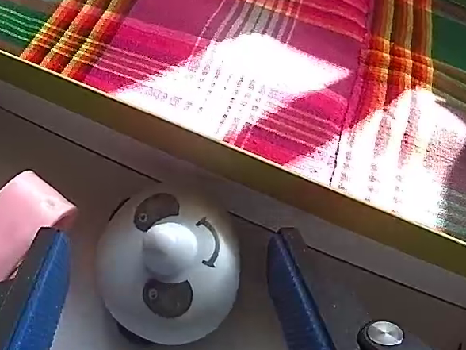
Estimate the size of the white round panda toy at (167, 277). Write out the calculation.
Real size: about 4.2 cm
Edge pixels: (167, 186), (167, 344)
Size in pixels = 344 - 186 = 158 px
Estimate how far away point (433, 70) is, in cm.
18.5
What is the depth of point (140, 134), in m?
0.137
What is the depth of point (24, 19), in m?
0.199
